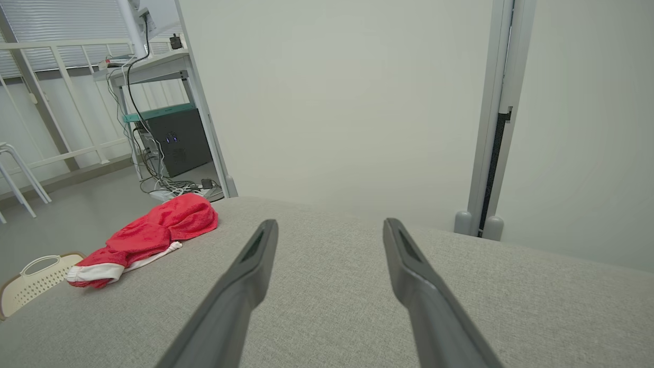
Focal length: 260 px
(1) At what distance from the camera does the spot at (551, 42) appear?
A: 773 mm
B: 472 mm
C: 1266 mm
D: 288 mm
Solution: B: 472 mm
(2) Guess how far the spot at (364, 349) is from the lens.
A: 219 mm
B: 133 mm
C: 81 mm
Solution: A: 219 mm
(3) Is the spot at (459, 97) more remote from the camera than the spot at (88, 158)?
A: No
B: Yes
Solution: A: No
